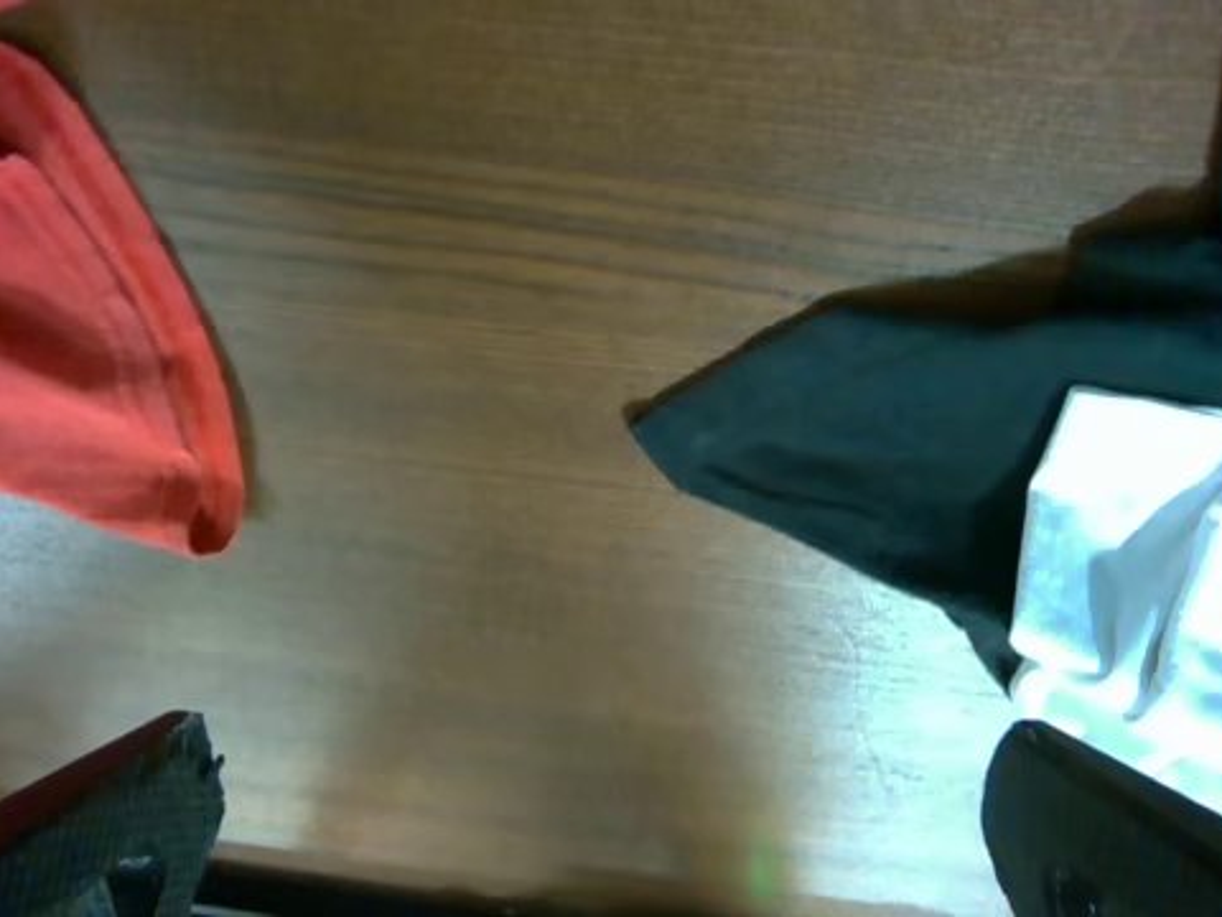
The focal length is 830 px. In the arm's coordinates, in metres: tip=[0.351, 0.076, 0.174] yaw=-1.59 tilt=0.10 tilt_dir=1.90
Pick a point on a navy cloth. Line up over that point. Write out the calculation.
Navy cloth: pixel (859, 434)
Where the gripper would land: (661, 306)
Error right in the picture ≈ 0.066 m
Error up in the picture ≈ -0.040 m
Picture right, in the arm's axes = (cos(yaw), sin(yaw)) = (cos(-1.59), sin(-1.59)) = (-0.019, -1.000)
Picture up, in the arm's axes = (-sin(yaw), cos(yaw)) = (1.000, -0.019)
Move = error right × picture right + error up × picture up = 0.066 × (-0.019, -1.000) + (-0.040) × (1.000, -0.019) = (-0.041, -0.065) m
Goal = tip + move = (0.351, 0.076) + (-0.041, -0.065) = (0.310, 0.011) m
Length of the move = √((-0.041)² + (-0.065)²) = 0.077 m
Already lined up (within 0.02 m)? 0.077 ≥ 0.02, so no
